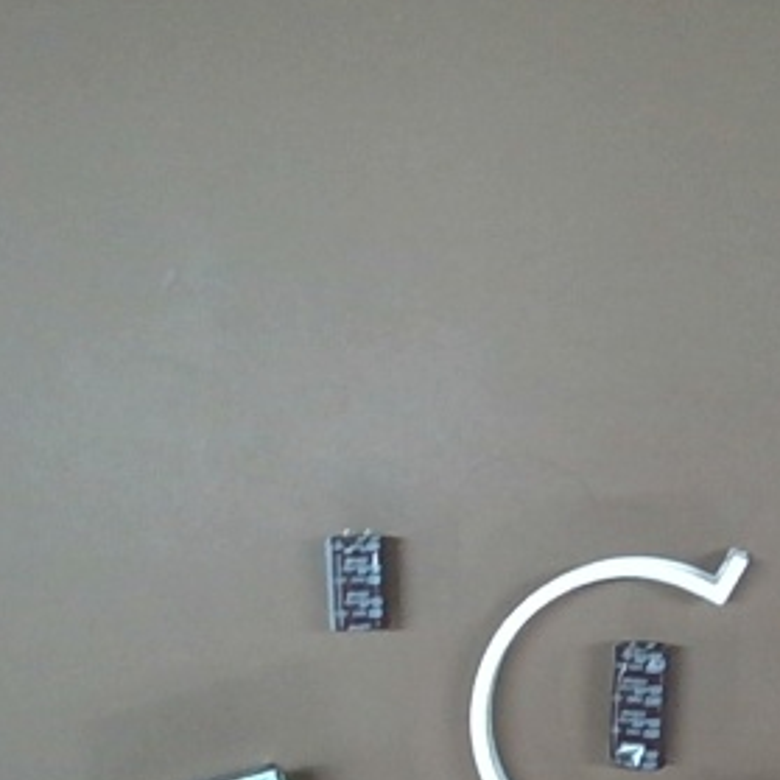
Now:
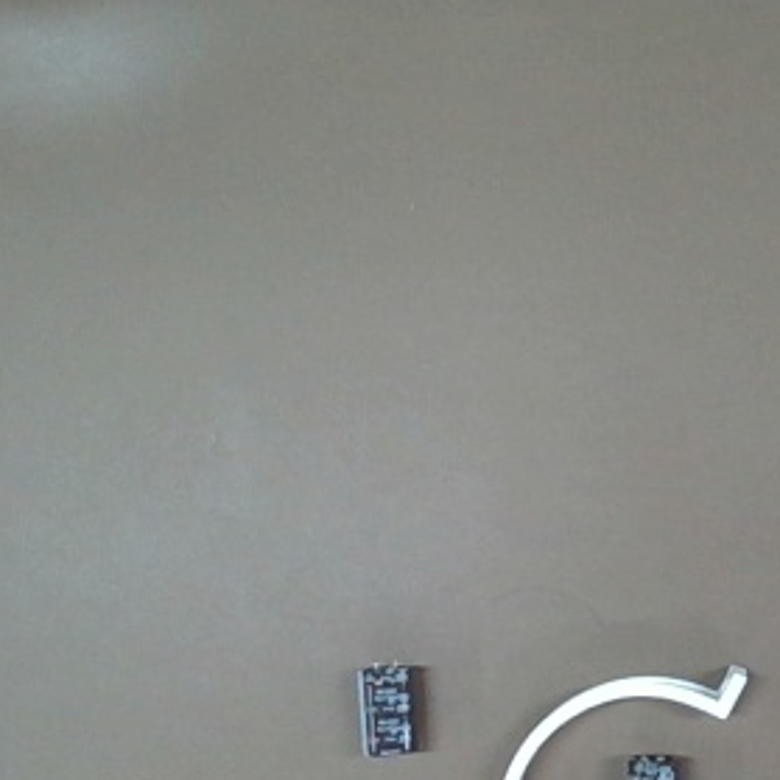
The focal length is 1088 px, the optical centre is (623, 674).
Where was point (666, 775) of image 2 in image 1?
[656, 664]
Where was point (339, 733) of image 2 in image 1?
[305, 606]
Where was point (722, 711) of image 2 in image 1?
[719, 597]
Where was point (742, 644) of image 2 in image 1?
[743, 525]
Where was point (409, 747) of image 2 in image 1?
[380, 623]
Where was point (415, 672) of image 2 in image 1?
[388, 542]
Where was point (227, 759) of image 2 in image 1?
[183, 629]
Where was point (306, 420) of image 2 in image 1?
[274, 258]
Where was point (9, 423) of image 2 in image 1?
out of view
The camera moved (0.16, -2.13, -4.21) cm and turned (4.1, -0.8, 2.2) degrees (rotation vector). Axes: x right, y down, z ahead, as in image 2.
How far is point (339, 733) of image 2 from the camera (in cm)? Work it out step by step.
In image 1: (305, 606)
Lens distortion: small
With the camera's turn undone = (305, 606) rotated by (-4.1, 0.8, -2.2) degrees = (321, 696)
Disparity in y = 696 − 733 = -37 px
Pixels from centre = 696 − 674 = 22 px
Depth = (focal length × move down − pixels from centre × move ahead) ÷ disparity = (1088 × (-2.13) − 22 × (-4.21)) ÷ (-37) = (-2317.44 − (-92.62)) ÷ (-37) = -2224.82 ÷ (-37) = 60.1 cm
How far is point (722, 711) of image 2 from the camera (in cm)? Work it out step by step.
In image 1: (719, 597)
Lens distortion: small
With the camera's turn undone = (719, 597) rotated by (-4.1, 0.8, -2.2) degrees = (733, 671)
Disparity in y = 671 − 711 = -40 px
Pixels from centre = 671 − 674 = -3 px
Depth = (focal length × move down − pixels from centre × move ahead) ÷ disparity = (1088 × (-2.13) − (-3) × (-4.21)) ÷ (-40) = (-2317.44 − 12.63) ÷ (-40) = -2330.07 ÷ (-40) = 58.3 cm
